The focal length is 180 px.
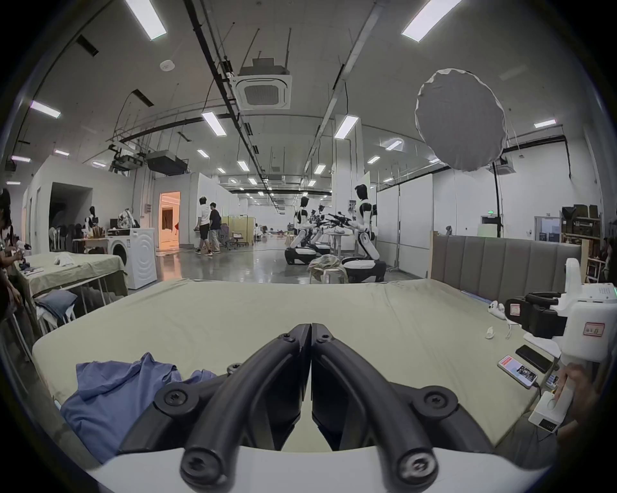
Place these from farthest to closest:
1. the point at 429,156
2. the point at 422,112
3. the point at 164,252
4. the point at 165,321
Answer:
the point at 429,156
the point at 164,252
the point at 422,112
the point at 165,321

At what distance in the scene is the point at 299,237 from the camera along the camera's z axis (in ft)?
13.568

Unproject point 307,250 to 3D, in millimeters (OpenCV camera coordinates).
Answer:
(-22, 66, 4136)

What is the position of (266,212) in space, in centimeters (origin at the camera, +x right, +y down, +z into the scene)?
(-185.3, -154.2, 787.1)

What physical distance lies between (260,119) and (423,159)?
7988 millimetres

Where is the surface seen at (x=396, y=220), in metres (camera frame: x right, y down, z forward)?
(1.832, -0.573, 3.524)

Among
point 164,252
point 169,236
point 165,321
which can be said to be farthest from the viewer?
point 169,236

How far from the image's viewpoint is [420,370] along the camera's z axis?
1.112 ft

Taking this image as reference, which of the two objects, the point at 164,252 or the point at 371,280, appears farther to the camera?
the point at 164,252

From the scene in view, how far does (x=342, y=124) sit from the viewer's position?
147.89 inches

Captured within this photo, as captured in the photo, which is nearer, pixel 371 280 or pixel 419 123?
pixel 419 123

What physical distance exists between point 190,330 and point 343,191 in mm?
6384

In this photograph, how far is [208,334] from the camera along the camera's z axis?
494 mm

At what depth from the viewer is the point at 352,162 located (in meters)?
6.128

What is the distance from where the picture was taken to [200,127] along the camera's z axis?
5.667 m

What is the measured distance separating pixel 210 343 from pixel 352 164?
687.2 cm

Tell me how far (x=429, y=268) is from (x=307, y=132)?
24.789ft

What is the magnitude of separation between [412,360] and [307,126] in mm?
7979

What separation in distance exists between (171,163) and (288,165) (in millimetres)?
5475

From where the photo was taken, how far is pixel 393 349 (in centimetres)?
45.1

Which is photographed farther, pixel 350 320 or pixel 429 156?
pixel 429 156

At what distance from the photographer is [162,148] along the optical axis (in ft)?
17.144

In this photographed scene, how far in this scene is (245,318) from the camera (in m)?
0.642
